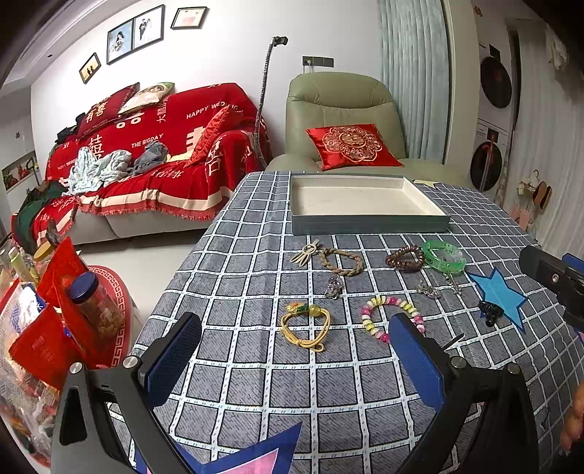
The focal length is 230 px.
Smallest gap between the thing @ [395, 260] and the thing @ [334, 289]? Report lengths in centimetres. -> 7.0
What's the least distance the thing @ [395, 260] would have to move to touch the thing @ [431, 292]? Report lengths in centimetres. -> 2.2
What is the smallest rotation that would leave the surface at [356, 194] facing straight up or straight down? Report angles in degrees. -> 0
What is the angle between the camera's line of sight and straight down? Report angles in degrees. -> 56
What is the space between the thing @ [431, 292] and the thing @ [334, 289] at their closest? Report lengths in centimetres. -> 9.7
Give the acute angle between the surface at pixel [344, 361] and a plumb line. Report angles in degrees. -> 90
